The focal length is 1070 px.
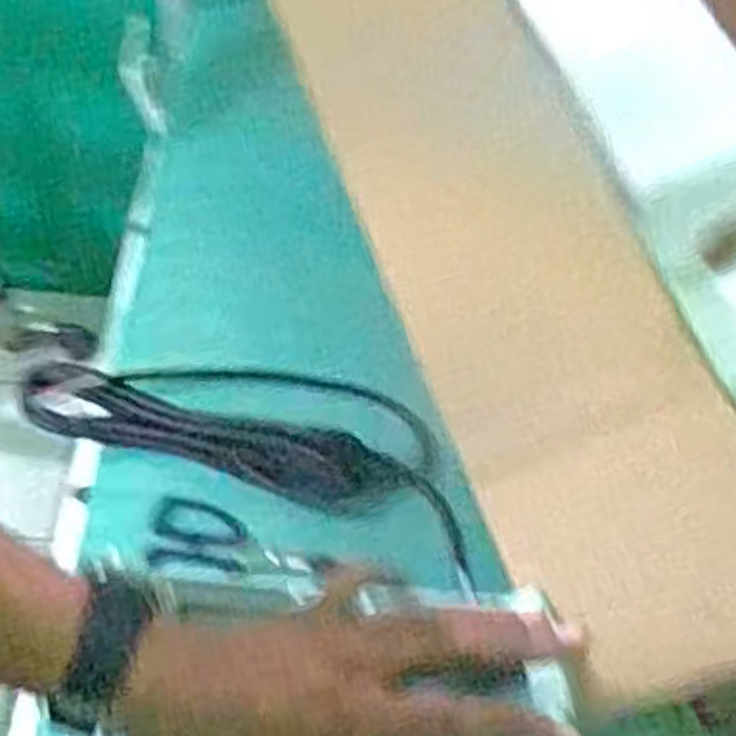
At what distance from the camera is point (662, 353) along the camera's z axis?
69.8 cm

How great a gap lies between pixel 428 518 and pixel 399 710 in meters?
0.48

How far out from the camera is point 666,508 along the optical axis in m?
0.67

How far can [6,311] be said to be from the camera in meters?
1.84

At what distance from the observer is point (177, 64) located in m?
1.33

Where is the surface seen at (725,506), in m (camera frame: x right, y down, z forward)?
(0.214, 0.086, 0.661)

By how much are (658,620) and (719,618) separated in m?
0.04

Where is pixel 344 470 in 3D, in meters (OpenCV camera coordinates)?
(-0.022, 0.091, 0.925)

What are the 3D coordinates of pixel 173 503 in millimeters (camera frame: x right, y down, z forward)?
(-168, 117, 899)

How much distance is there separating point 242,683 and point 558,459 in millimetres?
340

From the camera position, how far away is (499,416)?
734mm

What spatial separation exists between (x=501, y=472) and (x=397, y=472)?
0.752ft

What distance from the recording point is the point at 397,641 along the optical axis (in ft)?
1.42

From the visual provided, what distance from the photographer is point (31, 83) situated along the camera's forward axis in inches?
57.33

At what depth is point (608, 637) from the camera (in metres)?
0.66

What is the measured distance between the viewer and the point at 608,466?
0.69 m
